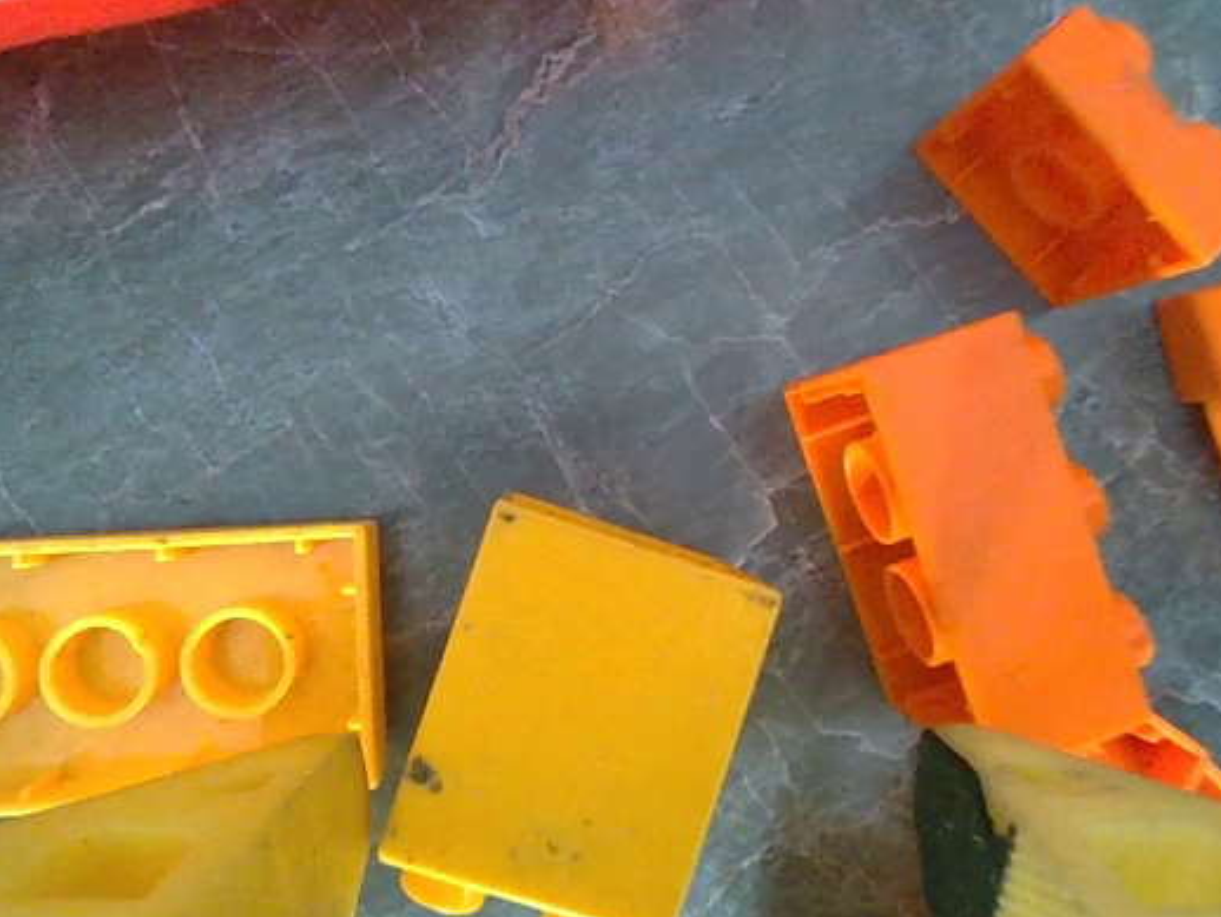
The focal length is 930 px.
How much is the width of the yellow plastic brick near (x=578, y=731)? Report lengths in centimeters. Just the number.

3.1

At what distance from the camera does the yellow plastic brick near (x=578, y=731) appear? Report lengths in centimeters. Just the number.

9.4

